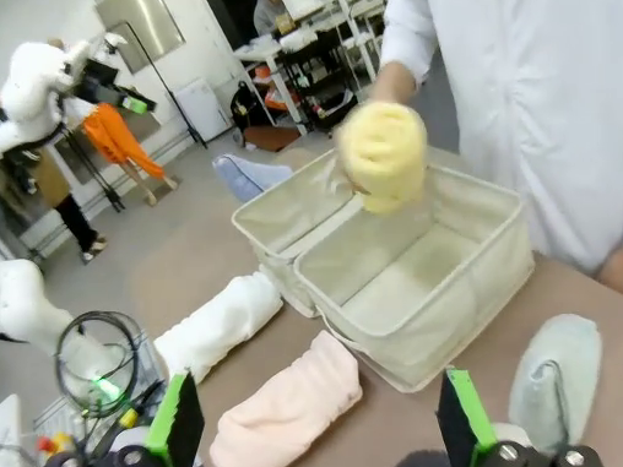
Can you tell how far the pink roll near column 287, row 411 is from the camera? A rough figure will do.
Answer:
53 cm
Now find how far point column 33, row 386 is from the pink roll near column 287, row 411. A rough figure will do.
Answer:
289 cm
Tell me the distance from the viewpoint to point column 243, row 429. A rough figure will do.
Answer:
52 cm
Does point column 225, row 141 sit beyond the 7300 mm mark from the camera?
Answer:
no
